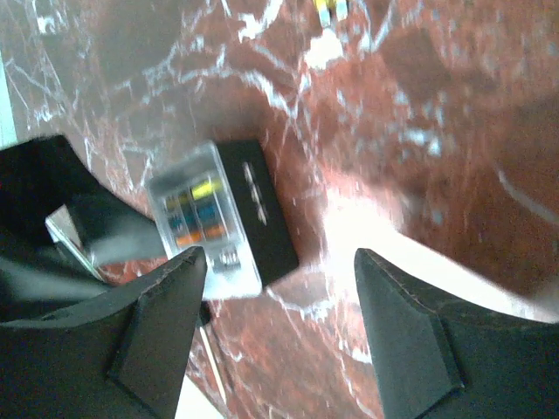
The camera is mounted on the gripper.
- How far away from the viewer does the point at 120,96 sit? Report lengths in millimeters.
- 303 mm
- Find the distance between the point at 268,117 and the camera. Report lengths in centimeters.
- 19.6 cm
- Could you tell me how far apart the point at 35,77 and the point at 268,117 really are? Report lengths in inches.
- 16.2 in
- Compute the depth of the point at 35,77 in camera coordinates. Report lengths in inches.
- 17.3 in
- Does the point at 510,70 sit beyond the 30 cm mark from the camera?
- No
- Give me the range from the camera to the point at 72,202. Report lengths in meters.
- 0.239 m
